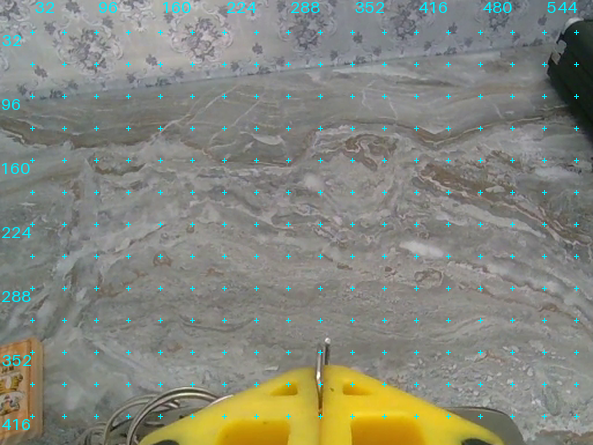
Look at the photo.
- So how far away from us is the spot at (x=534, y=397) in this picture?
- 11.0 in
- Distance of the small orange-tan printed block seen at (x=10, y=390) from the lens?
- 11.0 in
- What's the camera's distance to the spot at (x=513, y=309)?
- 12.5 in
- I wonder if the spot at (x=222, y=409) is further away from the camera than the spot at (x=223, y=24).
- no
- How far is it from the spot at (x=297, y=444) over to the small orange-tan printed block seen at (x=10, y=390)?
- 11.3 in
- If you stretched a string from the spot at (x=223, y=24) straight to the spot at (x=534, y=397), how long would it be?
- 17.4 in
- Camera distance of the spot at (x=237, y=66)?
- 20.4 in
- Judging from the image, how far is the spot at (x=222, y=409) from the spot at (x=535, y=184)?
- 15.5 in
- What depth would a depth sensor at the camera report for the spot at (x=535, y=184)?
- 15.4 in
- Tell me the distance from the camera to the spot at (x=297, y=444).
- 2.5 in
